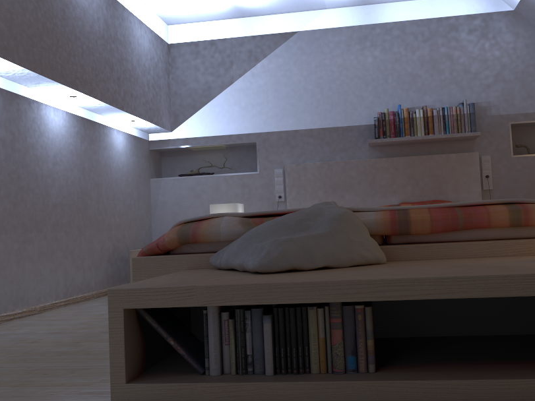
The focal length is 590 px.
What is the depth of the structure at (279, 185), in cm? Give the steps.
Edge pixels: (279, 168), (280, 201)
True size: about 29.5 cm
Size in pixels = sqrt((280 - 279)^2 + (201 - 168)^2) = 33 px
Distance from the camera = focal length * true size / size in pixels = 590 * 29.5 / 33 = 527.4 cm
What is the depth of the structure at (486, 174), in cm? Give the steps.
Edge pixels: (485, 155), (488, 190)
True size: about 29.5 cm
Size in pixels = sqrt((488 - 485)^2 + (190 - 155)^2) = 35 px
Distance from the camera = focal length * true size / size in pixels = 590 * 29.5 / 35 = 497.3 cm
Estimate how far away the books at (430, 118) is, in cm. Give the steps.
Edge pixels: (425, 106), (430, 134)
True size: about 24.6 cm
Size in pixels = sqrt((430 - 425)^2 + (134 - 106)^2) = 28 px
Distance from the camera = focal length * true size / size in pixels = 590 * 24.6 / 28 = 518.4 cm
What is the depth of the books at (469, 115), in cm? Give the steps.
Edge pixels: (465, 100), (467, 131)
True size: about 26.1 cm
Size in pixels = sqrt((467 - 465)^2 + (131 - 100)^2) = 31 px
Distance from the camera = focal length * true size / size in pixels = 590 * 26.1 / 31 = 496.7 cm
